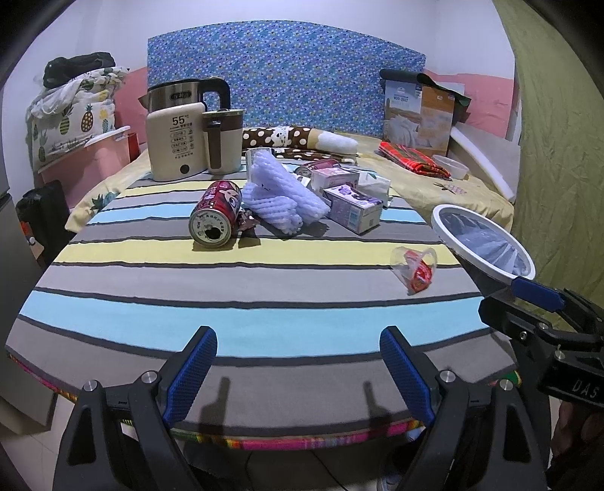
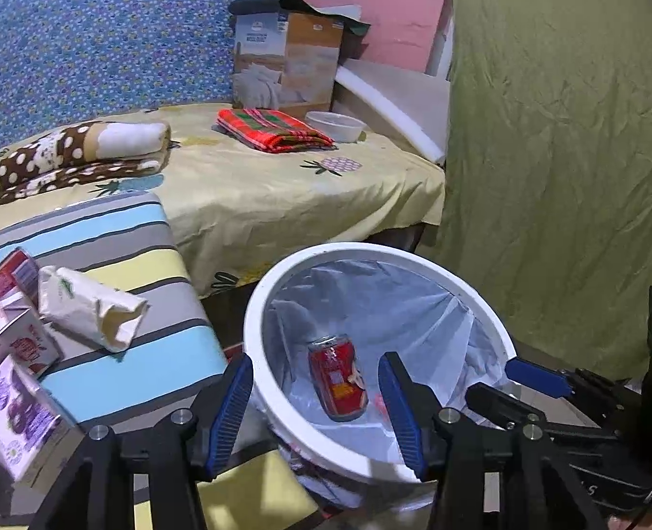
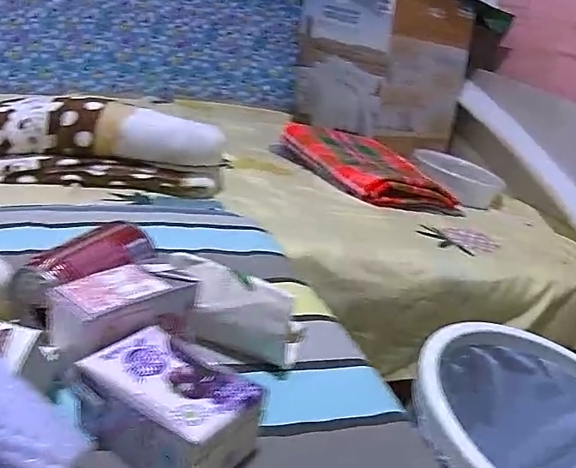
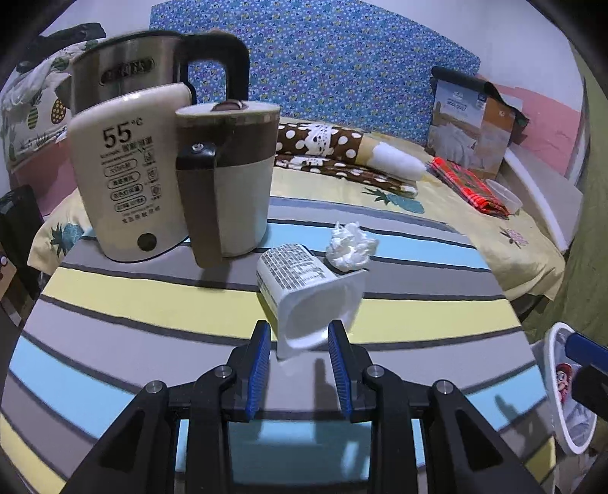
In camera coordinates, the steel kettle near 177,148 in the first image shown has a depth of 0.374 metres.
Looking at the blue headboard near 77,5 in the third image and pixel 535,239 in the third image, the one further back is the blue headboard near 77,5 in the third image.
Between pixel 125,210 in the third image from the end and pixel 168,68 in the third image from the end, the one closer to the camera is pixel 125,210 in the third image from the end.
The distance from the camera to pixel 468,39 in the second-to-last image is 1.324 metres.
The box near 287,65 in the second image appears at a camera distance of 0.926 metres.
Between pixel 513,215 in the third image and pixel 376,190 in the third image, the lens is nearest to pixel 376,190 in the third image.
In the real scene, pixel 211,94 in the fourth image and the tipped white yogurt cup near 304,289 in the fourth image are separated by 1.296 metres, point to point.
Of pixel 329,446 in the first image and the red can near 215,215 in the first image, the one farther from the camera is the red can near 215,215 in the first image.
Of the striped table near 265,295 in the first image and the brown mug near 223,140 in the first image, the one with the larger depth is the brown mug.
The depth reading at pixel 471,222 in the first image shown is 0.409 metres.
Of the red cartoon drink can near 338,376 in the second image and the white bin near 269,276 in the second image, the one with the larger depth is the red cartoon drink can.
